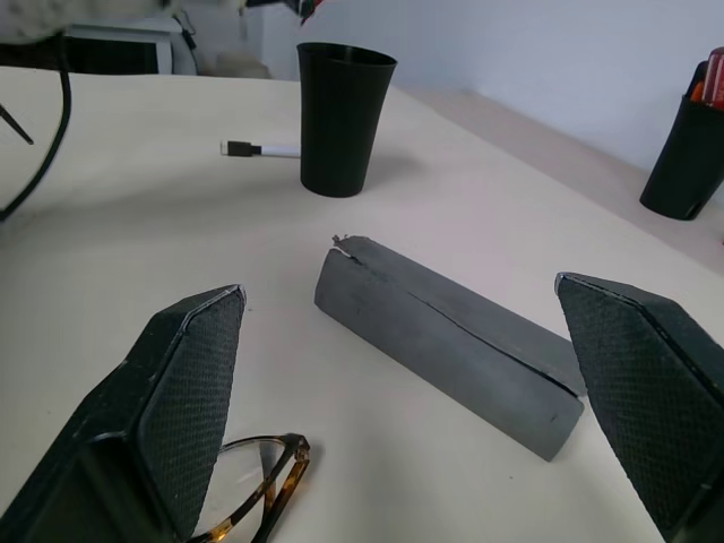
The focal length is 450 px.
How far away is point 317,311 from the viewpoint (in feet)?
0.88

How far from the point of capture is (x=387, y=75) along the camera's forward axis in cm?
35.0

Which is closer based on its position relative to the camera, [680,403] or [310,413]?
[680,403]

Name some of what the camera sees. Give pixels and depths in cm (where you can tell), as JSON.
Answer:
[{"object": "cup", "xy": [342, 113]}, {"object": "case", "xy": [453, 341], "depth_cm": 22.3}]

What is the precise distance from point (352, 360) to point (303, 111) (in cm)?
22.3

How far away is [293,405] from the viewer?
20.8 cm

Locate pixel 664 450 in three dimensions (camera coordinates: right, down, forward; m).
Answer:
(0.046, 0.027, 0.067)

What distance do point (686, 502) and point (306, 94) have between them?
0.35m

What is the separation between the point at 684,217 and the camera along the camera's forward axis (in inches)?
19.54

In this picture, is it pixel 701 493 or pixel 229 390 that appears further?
pixel 229 390

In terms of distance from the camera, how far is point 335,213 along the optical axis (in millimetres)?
372

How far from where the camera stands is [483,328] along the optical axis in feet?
0.73

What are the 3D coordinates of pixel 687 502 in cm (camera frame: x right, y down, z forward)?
(4.6, 3.3, 6.2)

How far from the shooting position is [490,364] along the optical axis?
215mm

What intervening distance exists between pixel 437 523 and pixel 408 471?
0.02 meters

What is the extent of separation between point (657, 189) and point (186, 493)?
576 mm

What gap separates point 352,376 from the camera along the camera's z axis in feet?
0.76

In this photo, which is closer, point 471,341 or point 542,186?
point 471,341
